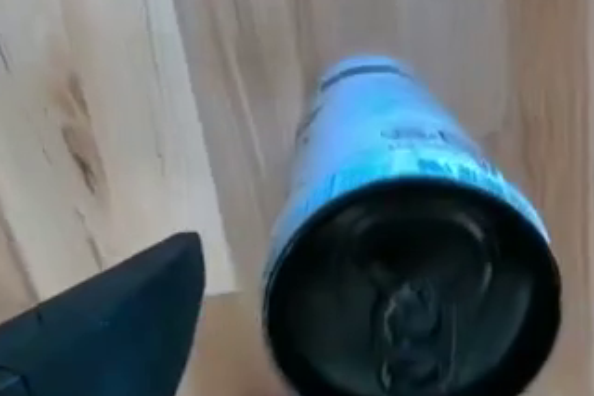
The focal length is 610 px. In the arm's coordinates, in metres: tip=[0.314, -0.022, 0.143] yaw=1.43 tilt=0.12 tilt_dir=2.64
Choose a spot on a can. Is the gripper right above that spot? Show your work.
Can: at (413, 274)
Going straight down, the gripper lands at: (436, 260)
Offset right in the image ≈ -0.005 m
Offset up in the image ≈ -0.003 m
Image right, in the arm's axes = (cos(yaw), sin(yaw)) = (cos(1.43), sin(1.43)) = (0.140, 0.990)
Image up, in the arm's axes = (-sin(yaw), cos(yaw)) = (-0.990, 0.140)
Move = offset right × image right + offset up × image up = -0.005 × (0.140, 0.990) + (-0.003) × (-0.990, 0.140) = (0.002, -0.005) m
Goal = tip + move = (0.314, -0.022) + (0.002, -0.005) = (0.316, -0.027) m
Distance to move = √(0.002² + (-0.005)²) = 0.005 m
Lined up (within 0.02 m)? 0.005 < 0.02, so yes
